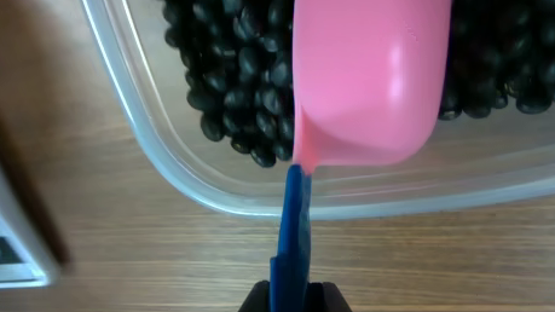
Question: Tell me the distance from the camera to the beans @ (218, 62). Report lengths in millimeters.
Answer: 135

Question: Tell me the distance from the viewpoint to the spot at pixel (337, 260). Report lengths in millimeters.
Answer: 215

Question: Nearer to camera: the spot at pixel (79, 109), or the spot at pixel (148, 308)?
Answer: spot at pixel (79, 109)

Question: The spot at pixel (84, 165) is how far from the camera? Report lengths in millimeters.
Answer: 248

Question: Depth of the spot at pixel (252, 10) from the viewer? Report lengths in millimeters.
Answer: 121

